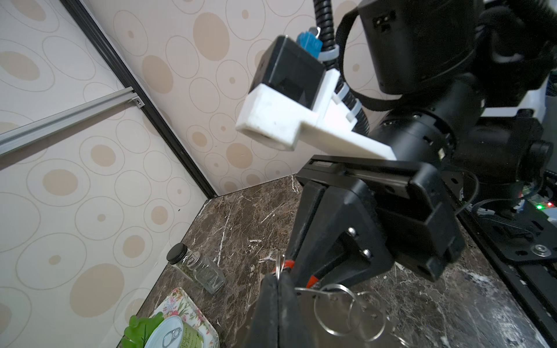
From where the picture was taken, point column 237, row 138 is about 69.7 cm away.
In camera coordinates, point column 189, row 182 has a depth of 78.1 cm.
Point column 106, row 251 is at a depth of 49.4 cm.
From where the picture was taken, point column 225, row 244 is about 53.1 cm away.
